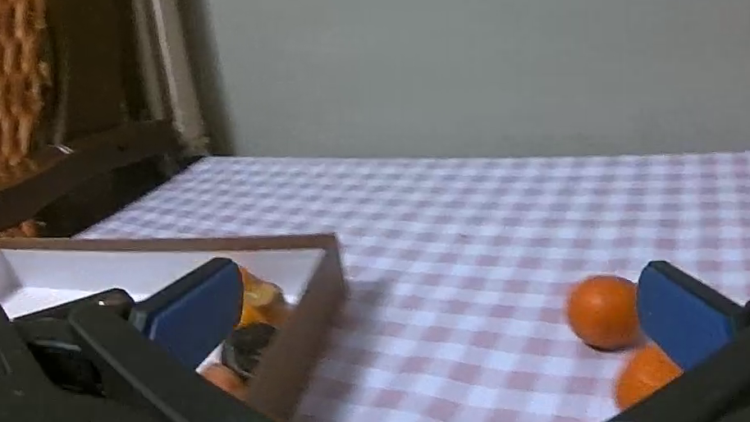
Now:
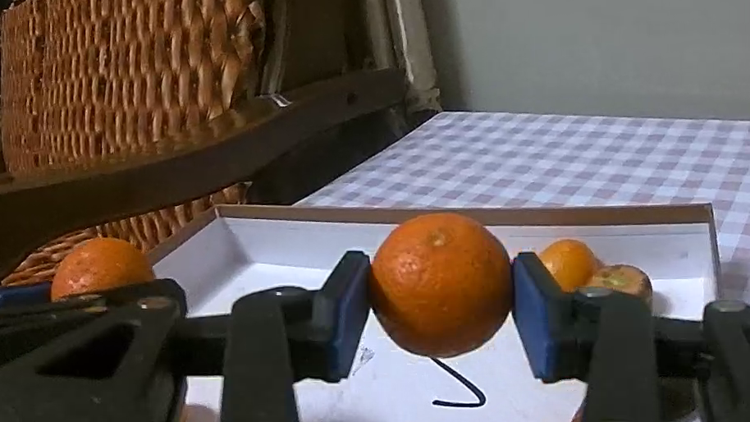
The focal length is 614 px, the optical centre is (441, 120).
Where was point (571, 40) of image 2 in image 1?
[312, 91]
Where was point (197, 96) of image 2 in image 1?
[2, 145]
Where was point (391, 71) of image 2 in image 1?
[164, 121]
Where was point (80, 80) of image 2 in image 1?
out of view
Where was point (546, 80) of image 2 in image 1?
[295, 126]
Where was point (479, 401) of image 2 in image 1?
hidden
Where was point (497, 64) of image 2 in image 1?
[254, 113]
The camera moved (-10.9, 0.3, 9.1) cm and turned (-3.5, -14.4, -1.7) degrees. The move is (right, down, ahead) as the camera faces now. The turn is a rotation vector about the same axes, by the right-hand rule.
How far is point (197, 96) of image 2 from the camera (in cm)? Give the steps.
Same point in image 1: (2, 145)
Lens distortion: too large to triangulate
Depth by eye ≈ 70.4 cm
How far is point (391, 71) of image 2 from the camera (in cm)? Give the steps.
Same point in image 1: (164, 121)
Lens distortion: too large to triangulate
Depth by eye ≈ 71.0 cm
